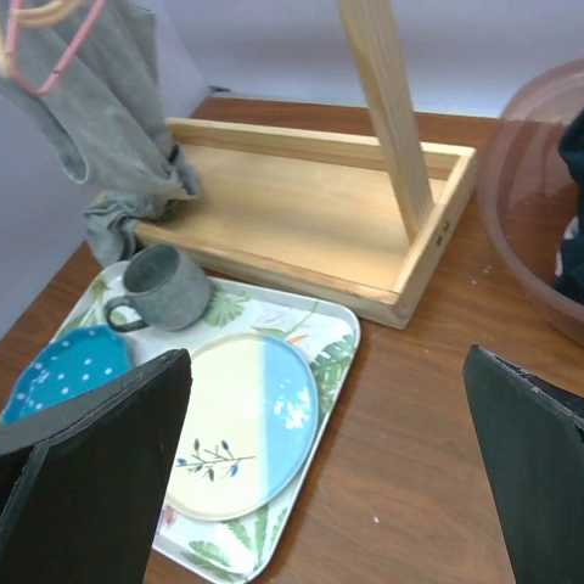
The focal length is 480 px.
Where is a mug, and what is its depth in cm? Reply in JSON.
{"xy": [168, 288], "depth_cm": 56.1}
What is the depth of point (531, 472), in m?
0.101
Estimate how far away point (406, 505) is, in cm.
43.5
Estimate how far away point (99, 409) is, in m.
0.094
